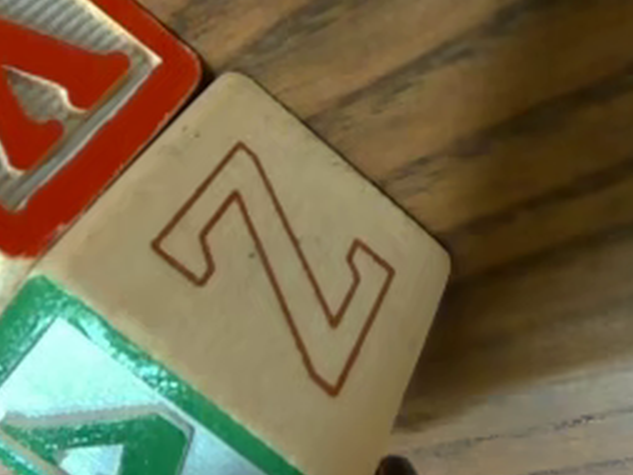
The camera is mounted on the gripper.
Say the depth of point (193, 233). Report lengths in cm. Number only.
6.9
Checking: how far is the blocks seen at (256, 291) from my camera right now (cm)? Number only.
7.0
Give the depth of point (466, 381) relative to the camera. Report lengths in cm. Number only.
9.4
i need the depth for point (201, 171)
Report lengths in cm. Number only.
7.2
does point (261, 28) exceed 10 cm in distance from the camera
Write 1 for yes and 0 for no.
0
Give me the range from the camera to point (293, 81). Report lengths in cm. Number only.
7.6
